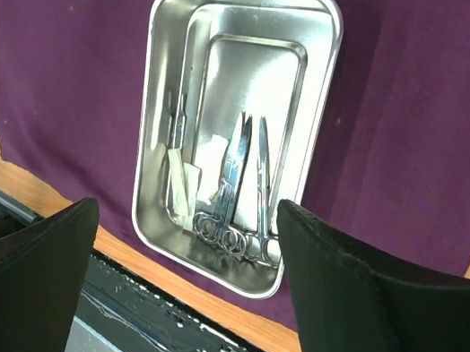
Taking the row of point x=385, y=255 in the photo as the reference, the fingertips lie above it.
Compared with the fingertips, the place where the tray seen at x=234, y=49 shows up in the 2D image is higher.
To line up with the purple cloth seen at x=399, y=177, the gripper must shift right.
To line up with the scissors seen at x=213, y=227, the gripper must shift right.
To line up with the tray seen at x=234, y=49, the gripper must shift right.
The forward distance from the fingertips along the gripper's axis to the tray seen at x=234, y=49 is 19.0 cm.
